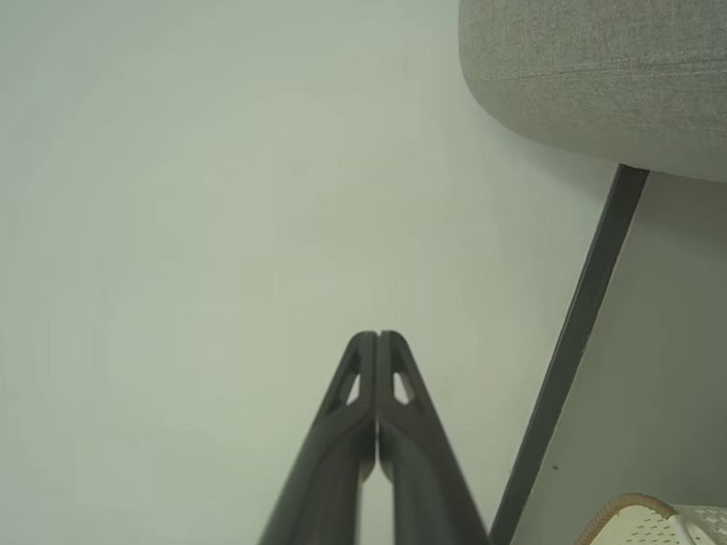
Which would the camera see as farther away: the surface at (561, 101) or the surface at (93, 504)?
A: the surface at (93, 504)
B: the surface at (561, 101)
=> A: the surface at (93, 504)
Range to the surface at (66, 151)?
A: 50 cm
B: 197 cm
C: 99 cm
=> A: 50 cm
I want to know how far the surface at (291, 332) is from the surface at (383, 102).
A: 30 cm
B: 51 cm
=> A: 30 cm
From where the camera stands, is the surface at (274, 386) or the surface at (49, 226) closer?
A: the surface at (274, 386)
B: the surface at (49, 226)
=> B: the surface at (49, 226)
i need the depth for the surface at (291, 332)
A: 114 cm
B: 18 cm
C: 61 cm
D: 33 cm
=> C: 61 cm
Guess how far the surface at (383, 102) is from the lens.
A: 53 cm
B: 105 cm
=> A: 53 cm
